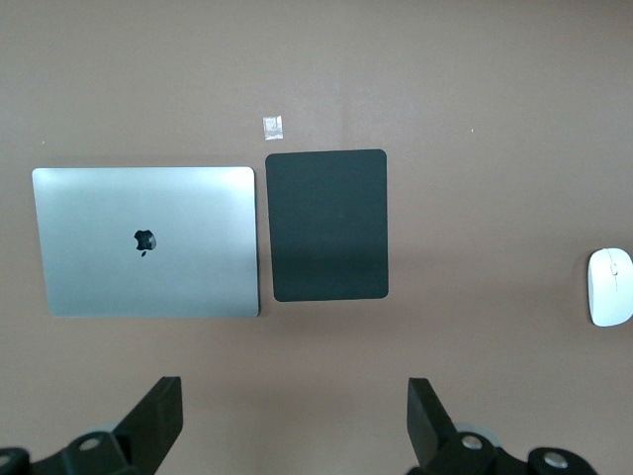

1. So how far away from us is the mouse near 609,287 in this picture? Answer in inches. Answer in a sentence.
It's about 20.4 inches away.
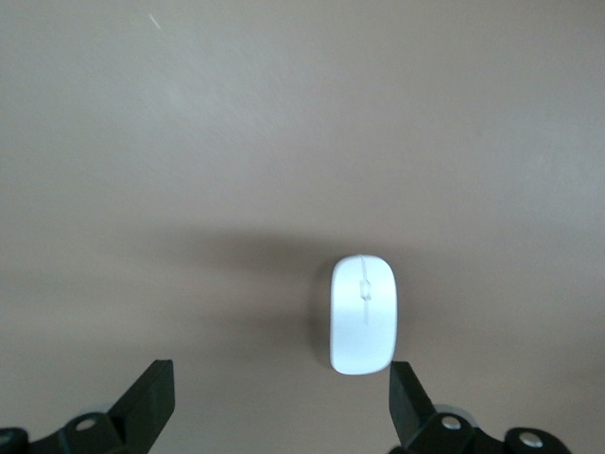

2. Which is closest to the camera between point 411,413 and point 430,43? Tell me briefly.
Point 411,413, it seems.
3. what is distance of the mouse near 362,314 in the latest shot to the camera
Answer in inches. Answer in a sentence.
Its depth is about 12.6 inches.
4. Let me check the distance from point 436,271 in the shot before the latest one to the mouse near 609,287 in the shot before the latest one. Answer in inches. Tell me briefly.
Estimated: 9.2 inches.
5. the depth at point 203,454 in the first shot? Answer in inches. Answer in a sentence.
Point 203,454 in the first shot sits about 23.2 inches away.
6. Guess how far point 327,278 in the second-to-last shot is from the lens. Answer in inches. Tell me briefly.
Roughly 21.3 inches from the viewpoint.
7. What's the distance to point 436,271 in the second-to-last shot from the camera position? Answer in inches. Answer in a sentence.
Point 436,271 in the second-to-last shot sits about 21.2 inches away.
